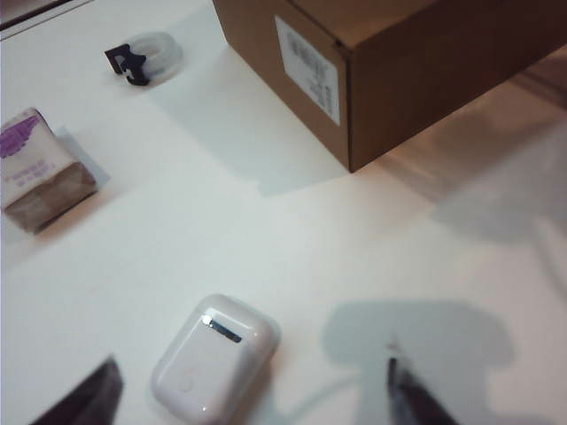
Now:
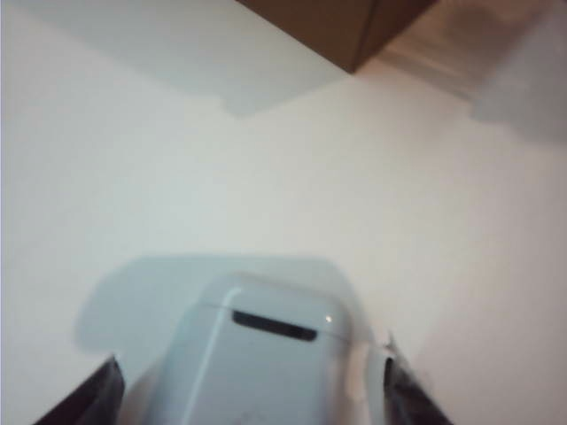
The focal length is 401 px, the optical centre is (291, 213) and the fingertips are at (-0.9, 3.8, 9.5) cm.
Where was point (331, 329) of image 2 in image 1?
[253, 340]
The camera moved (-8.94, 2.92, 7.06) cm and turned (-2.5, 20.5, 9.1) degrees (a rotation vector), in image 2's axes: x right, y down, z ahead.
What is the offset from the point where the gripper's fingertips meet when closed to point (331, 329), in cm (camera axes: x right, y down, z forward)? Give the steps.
Match in image 1: (253, 340)
Lens distortion: small
Corrected for the turn = (253, 340) rotated by (2.5, -20.5, -9.1) degrees = (121, 349)
Shift in x = 121 - 331 = -210 px
Pixels from centre = 121 - 291 = -170 px
Depth = (focal length × move right - pixels from centre × move ahead) / shift = (401 × (-8.94) - (-170) × 7.06) / (-210) = (-3584.94 - (-1200.2)) / (-210) = -2384.74 / (-210) = 11.4 cm
Right of the camera = (x - centre x) × depth / focal length = (331 - 291) × 11.4 / 401 = 1.1 cm
Down from the camera = (y - centre y) × depth / focal length = (329 - 213) × 11.4 / 401 = 3.3 cm
Offset = (right, down, depth) - fingertips = (1.1, 3.3, 11.4) - (-0.9, 3.8, 9.5) = (2.0, -0.5, 1.9) cm
Between the fingers? no
